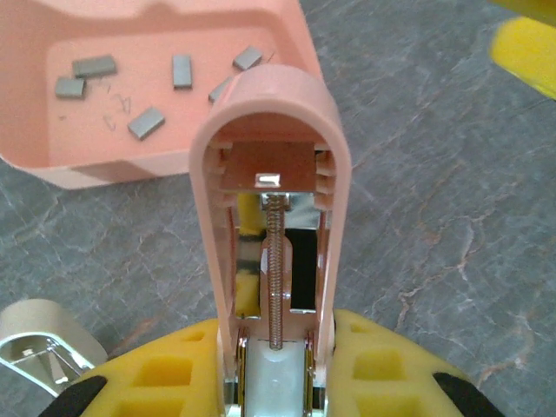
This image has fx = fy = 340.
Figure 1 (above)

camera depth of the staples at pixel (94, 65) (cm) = 23
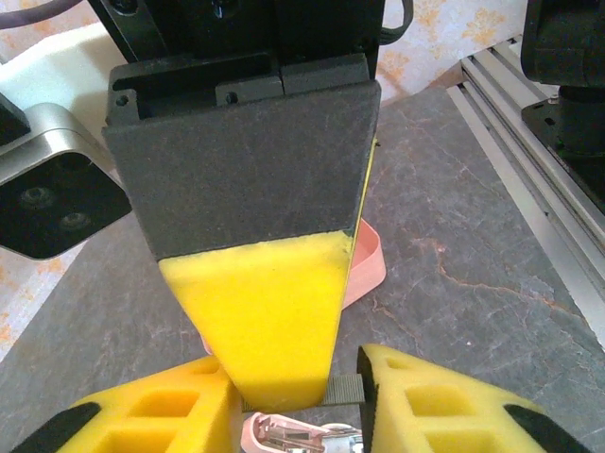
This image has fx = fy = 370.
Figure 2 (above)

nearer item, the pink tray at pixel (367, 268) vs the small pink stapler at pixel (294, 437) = small pink stapler
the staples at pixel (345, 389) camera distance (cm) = 8
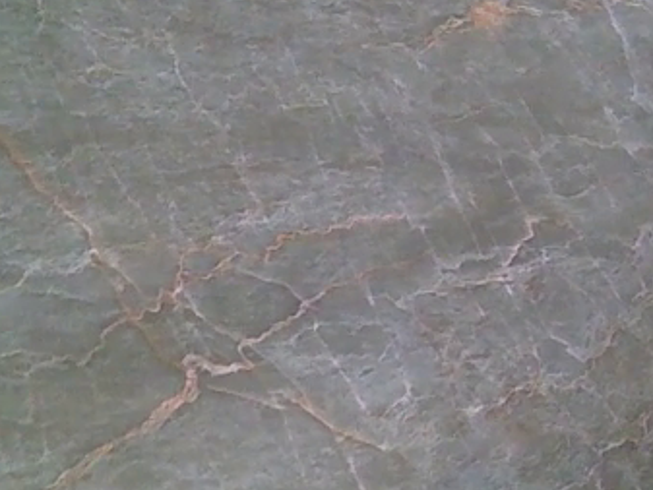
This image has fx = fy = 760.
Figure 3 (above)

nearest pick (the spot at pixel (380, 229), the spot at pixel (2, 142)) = spot at pixel (2, 142)
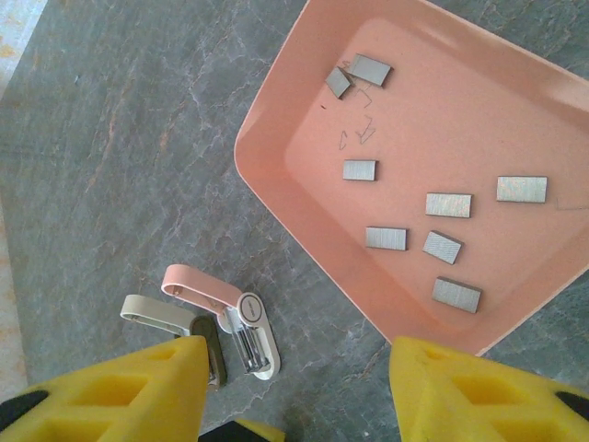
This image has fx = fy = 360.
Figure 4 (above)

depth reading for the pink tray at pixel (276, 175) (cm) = 25
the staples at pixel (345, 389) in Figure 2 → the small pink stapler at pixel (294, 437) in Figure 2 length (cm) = 18
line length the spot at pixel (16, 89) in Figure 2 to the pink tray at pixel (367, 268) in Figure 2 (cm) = 27
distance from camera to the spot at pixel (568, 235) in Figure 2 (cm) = 30
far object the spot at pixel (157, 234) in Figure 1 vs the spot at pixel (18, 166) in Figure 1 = spot at pixel (157, 234) in Figure 1
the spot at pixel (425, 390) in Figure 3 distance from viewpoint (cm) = 17
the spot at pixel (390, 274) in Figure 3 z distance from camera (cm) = 18
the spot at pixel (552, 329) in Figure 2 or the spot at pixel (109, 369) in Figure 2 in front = spot at pixel (552, 329) in Figure 2
